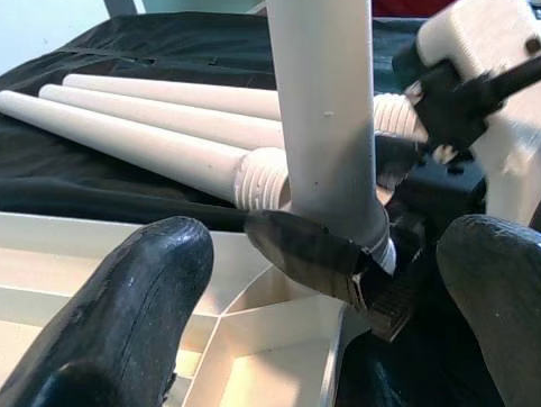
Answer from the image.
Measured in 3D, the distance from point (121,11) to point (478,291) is 92.4 cm.
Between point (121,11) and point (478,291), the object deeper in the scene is point (121,11).
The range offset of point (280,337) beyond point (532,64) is 7.3 cm.
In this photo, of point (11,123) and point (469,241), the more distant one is point (11,123).
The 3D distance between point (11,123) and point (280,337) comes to 45.4 cm.
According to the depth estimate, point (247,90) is 37.2 cm from the camera.
